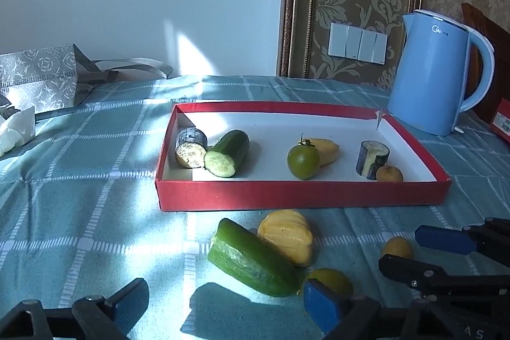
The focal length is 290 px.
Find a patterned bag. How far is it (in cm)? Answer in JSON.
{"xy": [57, 77], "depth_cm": 42.6}
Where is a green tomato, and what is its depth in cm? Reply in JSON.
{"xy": [302, 159], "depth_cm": 28.1}
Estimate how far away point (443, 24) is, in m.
0.323
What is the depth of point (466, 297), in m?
0.114
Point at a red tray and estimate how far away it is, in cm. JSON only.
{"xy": [263, 184], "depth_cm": 24.3}
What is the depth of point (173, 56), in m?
0.702
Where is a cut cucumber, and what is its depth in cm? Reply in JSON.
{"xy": [236, 251], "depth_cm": 19.4}
